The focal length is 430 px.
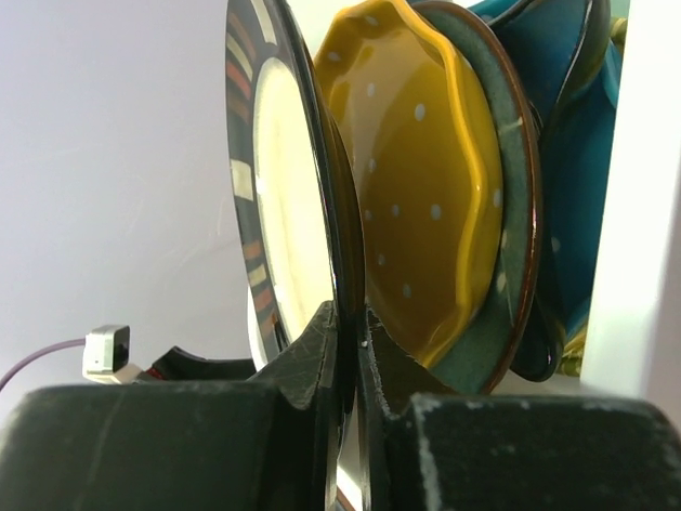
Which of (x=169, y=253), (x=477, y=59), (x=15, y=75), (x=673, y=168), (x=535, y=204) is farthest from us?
(x=169, y=253)

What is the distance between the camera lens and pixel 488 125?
0.150 metres

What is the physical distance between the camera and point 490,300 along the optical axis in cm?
16.4

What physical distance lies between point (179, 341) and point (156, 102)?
1.184 ft

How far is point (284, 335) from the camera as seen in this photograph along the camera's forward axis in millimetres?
275

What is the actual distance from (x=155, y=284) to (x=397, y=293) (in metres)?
0.530

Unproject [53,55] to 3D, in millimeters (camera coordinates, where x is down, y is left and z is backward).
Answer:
(-251, 360, -541)

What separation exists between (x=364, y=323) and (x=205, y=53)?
61.7cm

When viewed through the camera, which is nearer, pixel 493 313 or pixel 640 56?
pixel 640 56

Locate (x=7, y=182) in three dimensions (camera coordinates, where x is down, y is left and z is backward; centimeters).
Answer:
(-9.2, 42.2, -54.4)

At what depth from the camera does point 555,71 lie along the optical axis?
0.464 ft

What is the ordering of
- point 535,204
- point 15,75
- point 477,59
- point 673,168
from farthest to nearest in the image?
point 15,75
point 477,59
point 535,204
point 673,168

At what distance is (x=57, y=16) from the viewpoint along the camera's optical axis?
536 mm

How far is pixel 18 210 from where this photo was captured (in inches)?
21.86

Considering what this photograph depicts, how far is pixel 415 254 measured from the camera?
20.2 cm

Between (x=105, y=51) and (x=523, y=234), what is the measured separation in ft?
2.030

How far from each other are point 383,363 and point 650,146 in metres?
0.065

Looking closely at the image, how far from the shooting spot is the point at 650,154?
75 mm

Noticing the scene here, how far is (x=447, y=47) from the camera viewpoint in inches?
6.00

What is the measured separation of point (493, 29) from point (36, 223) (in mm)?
614

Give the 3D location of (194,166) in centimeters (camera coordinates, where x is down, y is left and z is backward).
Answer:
(-13.3, 21.8, -64.1)

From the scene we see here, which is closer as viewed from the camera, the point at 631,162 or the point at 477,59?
the point at 631,162

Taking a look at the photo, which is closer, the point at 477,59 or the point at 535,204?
the point at 535,204
